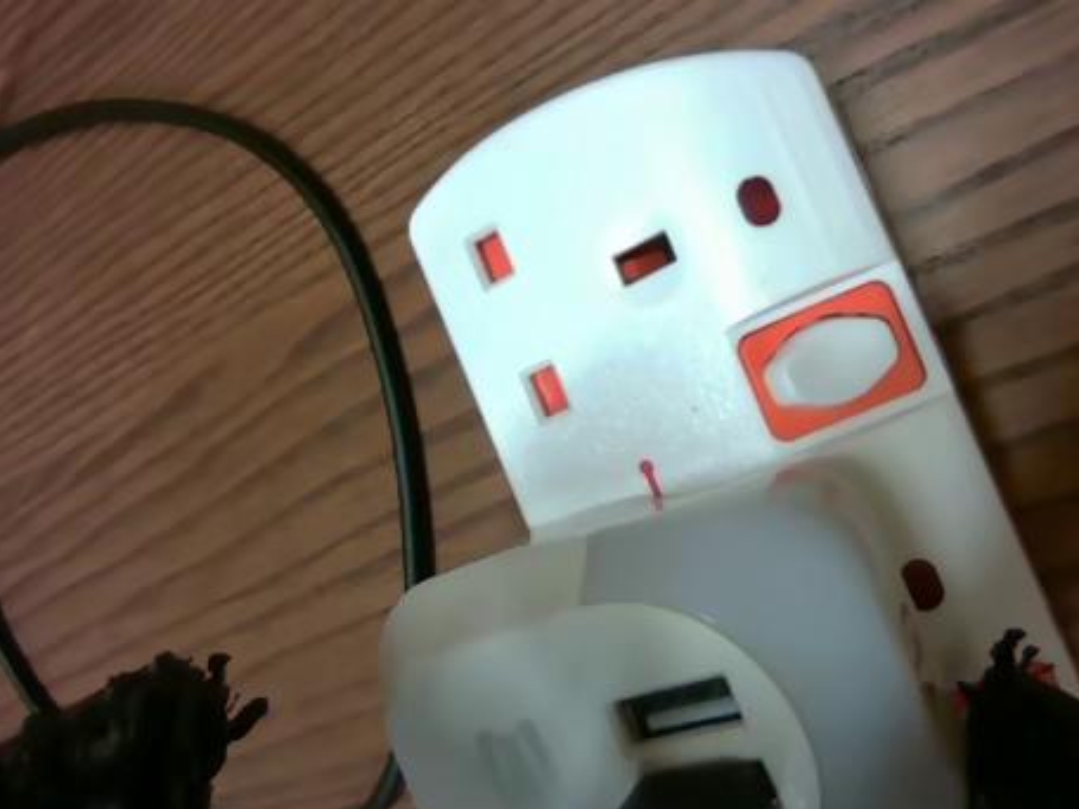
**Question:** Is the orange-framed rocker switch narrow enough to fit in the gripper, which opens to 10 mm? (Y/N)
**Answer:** N

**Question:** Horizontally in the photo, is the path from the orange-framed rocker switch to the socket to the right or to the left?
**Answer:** left

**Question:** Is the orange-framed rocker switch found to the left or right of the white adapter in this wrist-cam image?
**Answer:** right

